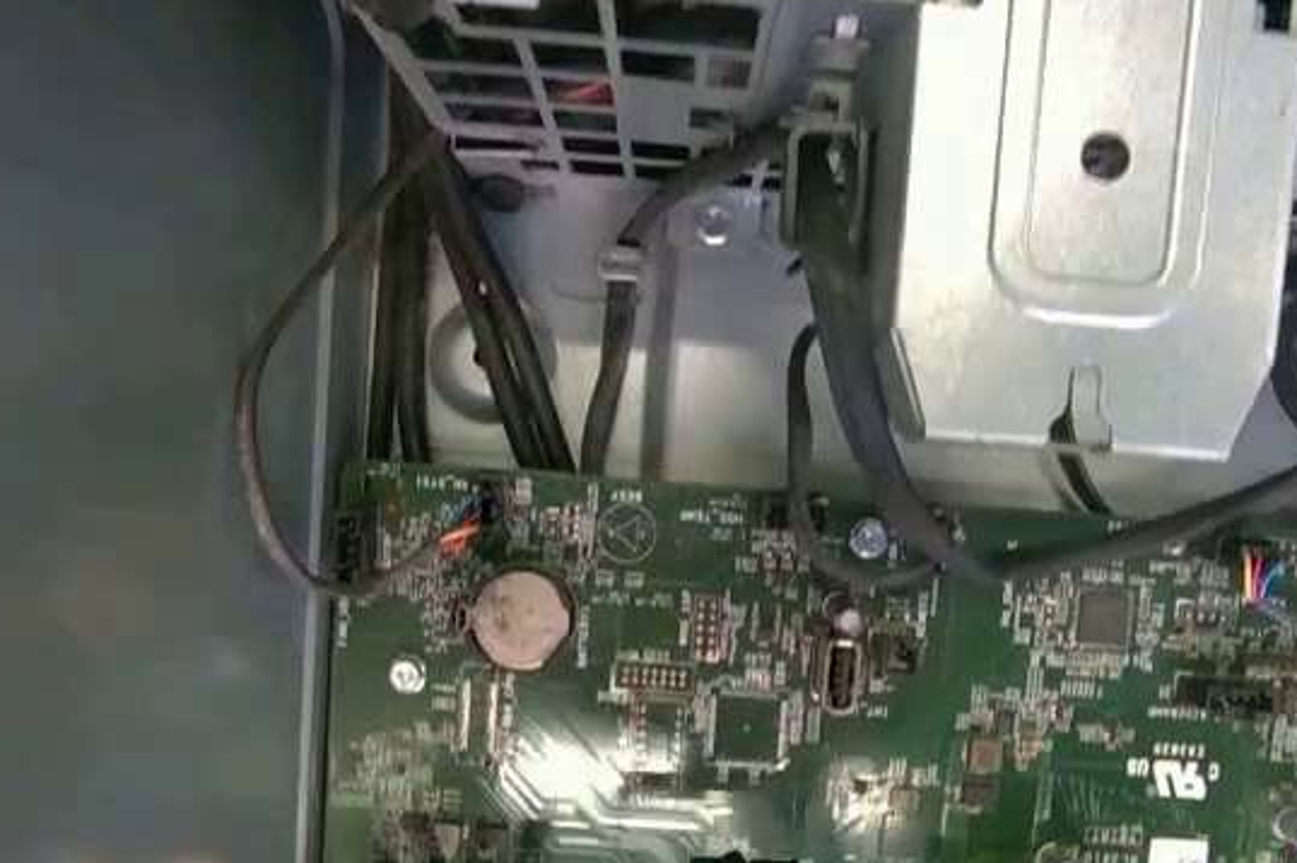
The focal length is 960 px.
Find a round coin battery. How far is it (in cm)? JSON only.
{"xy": [524, 618], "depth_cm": 19.7}
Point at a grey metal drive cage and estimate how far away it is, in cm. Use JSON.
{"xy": [1081, 186], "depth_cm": 11.7}
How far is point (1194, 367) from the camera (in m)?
0.119
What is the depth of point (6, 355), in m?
0.103
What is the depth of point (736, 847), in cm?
20.7
